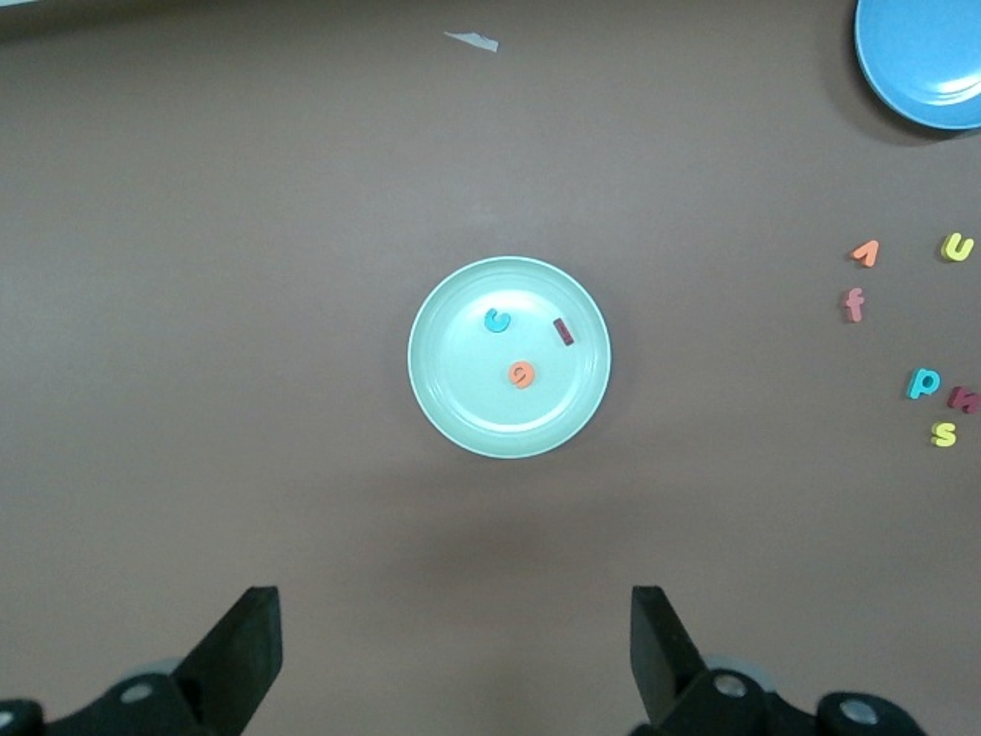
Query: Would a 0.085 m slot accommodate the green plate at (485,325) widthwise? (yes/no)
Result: No.
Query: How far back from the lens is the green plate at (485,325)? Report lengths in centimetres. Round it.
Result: Roughly 59 cm.
